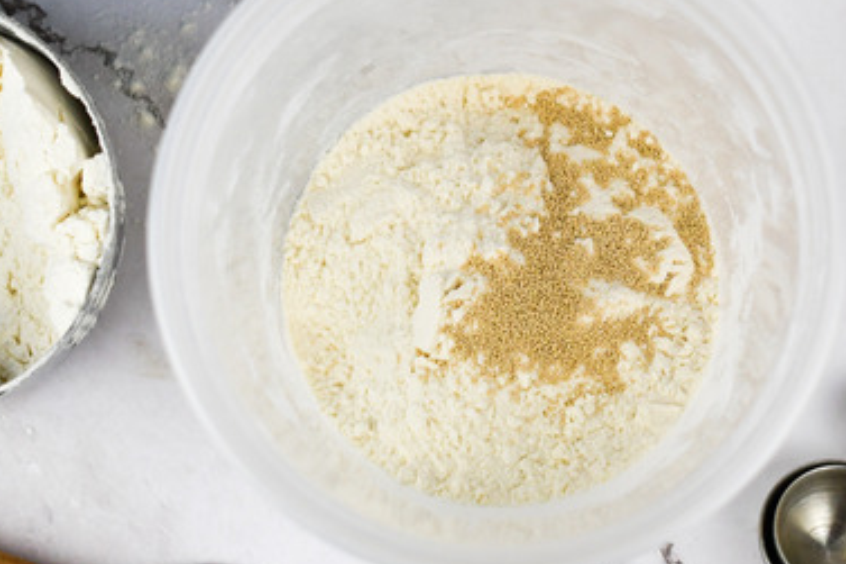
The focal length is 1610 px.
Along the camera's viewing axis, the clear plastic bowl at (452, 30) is fifteen inches out.
